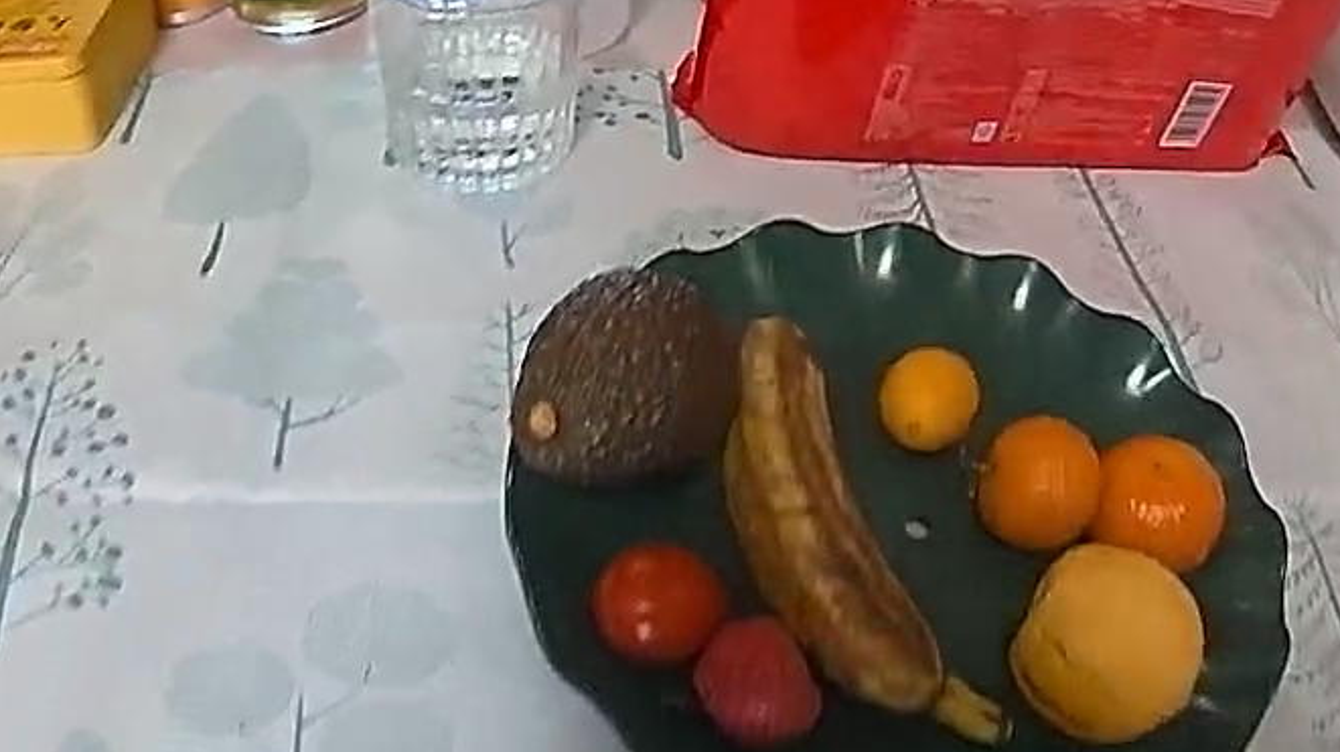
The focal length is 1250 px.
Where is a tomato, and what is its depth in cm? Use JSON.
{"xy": [661, 600], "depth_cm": 32.4}
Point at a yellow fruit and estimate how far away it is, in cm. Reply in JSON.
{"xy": [1105, 641], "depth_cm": 31.2}
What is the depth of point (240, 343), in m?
0.413
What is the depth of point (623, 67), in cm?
54.0
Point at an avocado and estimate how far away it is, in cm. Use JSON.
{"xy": [619, 373], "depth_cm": 33.3}
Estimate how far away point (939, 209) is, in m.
0.495
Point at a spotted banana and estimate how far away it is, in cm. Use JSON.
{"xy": [815, 528], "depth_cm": 33.3}
